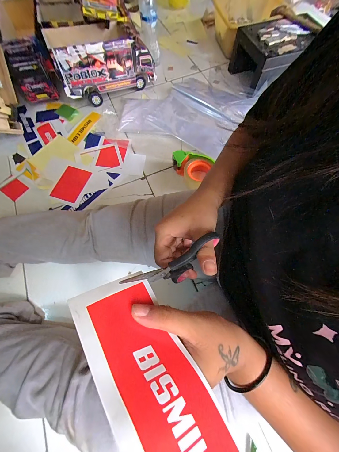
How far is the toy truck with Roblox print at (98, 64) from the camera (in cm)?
64.8
